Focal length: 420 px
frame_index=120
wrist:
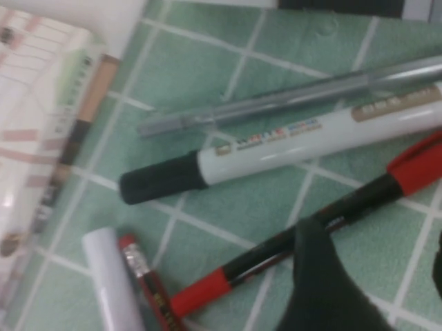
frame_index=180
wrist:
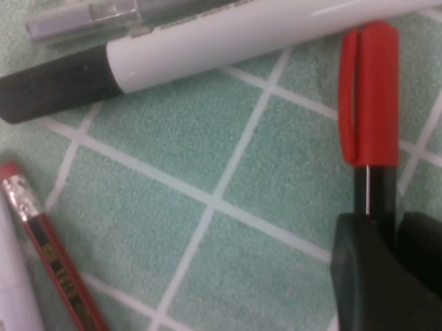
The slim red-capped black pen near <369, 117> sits 11.2 centimetres from the camera.
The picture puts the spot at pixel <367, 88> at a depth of 11.2 centimetres.
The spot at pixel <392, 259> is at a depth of 8.6 centimetres.
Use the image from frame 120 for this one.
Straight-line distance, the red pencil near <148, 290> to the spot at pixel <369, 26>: 14.6 centimetres.
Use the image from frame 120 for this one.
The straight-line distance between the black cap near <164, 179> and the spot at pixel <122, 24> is 8.6 centimetres.
